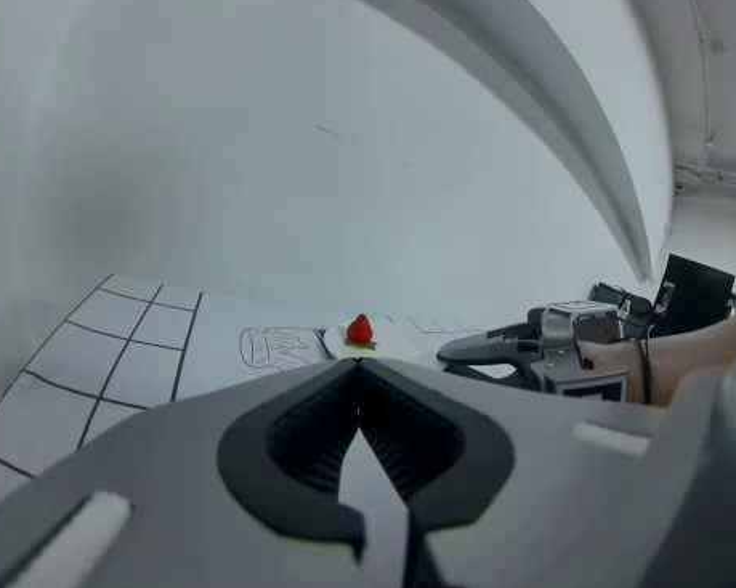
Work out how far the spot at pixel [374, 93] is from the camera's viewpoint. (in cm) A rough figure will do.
33 centimetres.
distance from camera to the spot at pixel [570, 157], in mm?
592 millimetres.
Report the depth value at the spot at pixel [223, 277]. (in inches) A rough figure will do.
15 inches.
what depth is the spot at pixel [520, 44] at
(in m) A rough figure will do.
0.31 metres.
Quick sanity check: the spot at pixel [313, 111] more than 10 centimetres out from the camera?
Yep.
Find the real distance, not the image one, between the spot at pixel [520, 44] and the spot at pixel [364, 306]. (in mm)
708 millimetres.
